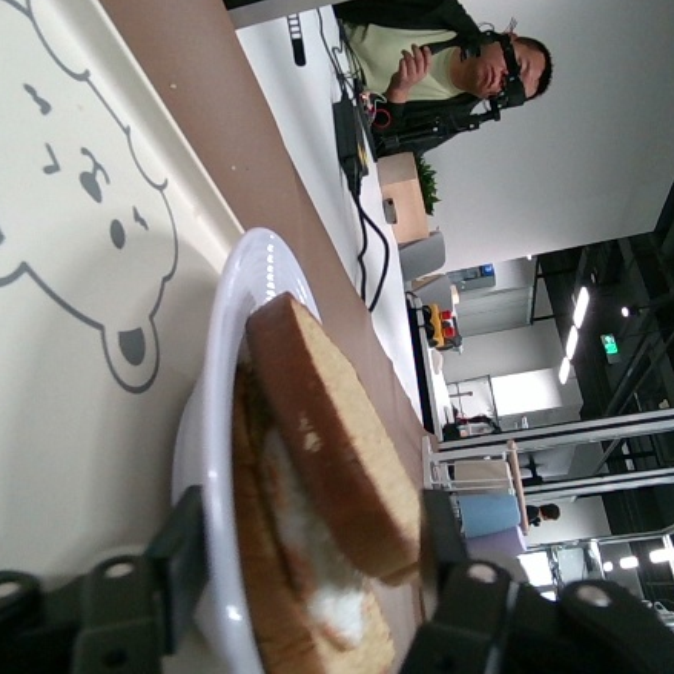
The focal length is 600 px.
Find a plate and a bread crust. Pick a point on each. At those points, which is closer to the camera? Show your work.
Plate: pixel (263, 270), depth ≈ 22.9 cm
Bread crust: pixel (335, 435), depth ≈ 17.1 cm
Compare the depths: 17.1 < 22.9
Closer to the camera: bread crust
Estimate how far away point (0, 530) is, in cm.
13.6
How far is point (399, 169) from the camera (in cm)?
144.8
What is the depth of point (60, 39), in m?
0.196
